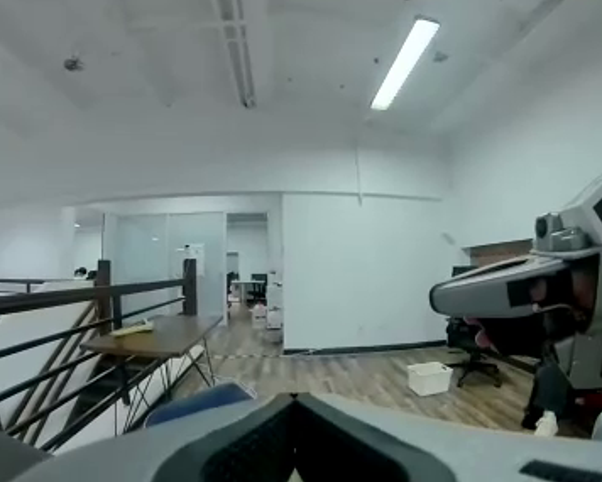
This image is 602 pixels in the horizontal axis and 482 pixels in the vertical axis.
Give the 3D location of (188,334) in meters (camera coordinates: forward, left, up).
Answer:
(1.459, 0.715, -0.583)

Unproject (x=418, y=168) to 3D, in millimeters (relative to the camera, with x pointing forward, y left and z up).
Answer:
(3615, -1738, 1101)

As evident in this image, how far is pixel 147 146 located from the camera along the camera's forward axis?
3.275 m

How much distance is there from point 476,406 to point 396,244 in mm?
2260

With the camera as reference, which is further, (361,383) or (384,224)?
(384,224)

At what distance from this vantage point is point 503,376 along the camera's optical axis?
6.911ft

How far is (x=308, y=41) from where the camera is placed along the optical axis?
7.947 feet

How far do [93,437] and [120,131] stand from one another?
3.921 meters

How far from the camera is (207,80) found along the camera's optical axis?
9.890 feet

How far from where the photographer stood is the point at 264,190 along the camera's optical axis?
337.1cm

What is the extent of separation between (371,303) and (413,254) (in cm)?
93.2

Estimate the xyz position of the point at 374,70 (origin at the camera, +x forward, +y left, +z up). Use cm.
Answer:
(278.1, -88.7, 206.4)

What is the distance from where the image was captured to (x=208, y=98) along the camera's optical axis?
3.406 m

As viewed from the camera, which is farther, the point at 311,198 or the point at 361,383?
the point at 311,198

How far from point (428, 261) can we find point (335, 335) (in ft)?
5.622

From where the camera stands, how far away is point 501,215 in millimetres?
2693

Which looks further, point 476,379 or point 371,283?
point 371,283

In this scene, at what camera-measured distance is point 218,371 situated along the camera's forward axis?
2563 millimetres

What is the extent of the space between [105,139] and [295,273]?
3.521 meters

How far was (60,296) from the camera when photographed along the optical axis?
3.337 ft

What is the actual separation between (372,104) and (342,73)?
638 mm
